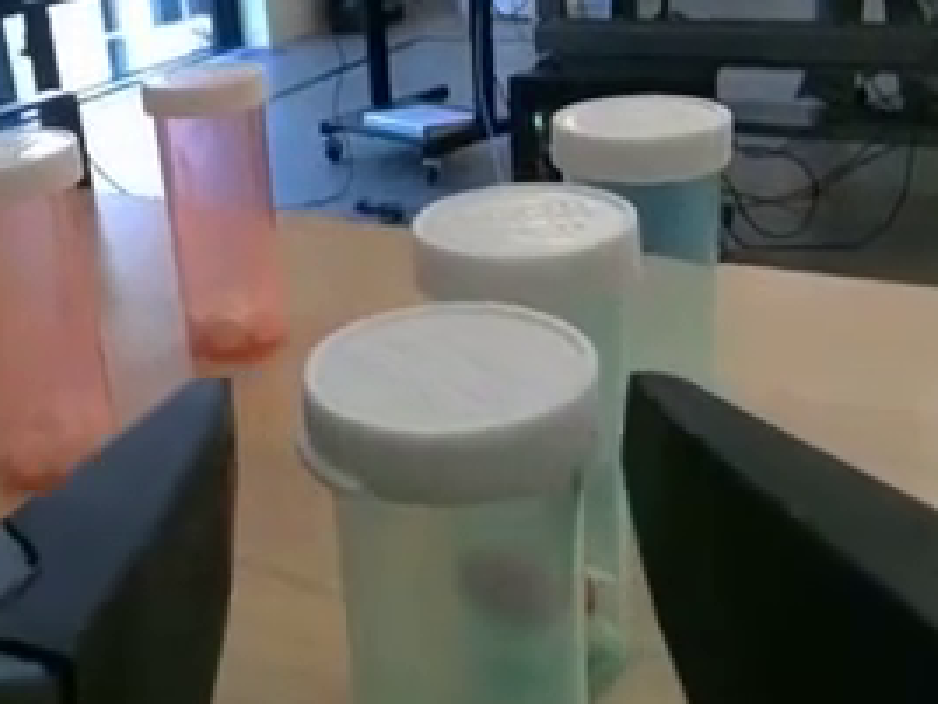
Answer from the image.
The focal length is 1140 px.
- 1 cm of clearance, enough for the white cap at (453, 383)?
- No.
